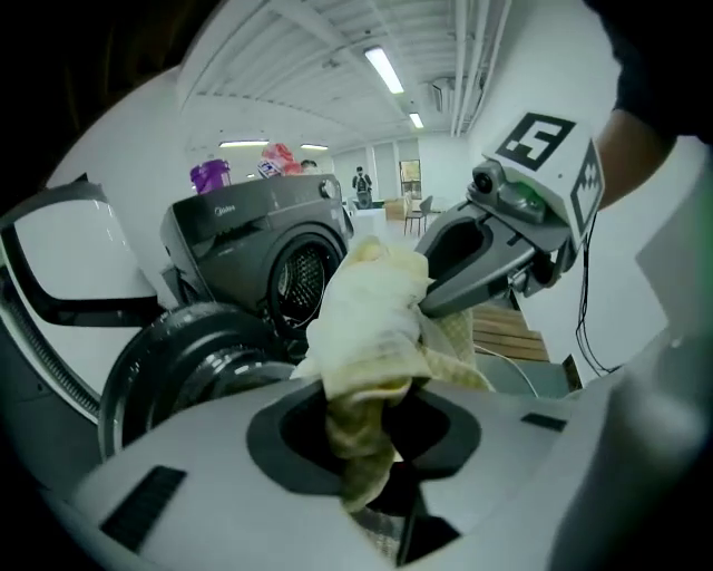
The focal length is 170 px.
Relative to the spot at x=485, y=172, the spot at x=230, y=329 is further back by 15.1 cm.
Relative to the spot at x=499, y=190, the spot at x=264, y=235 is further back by 28.5 cm.
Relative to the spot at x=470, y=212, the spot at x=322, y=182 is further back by 40.6 cm.
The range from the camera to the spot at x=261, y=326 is 34.4 cm.
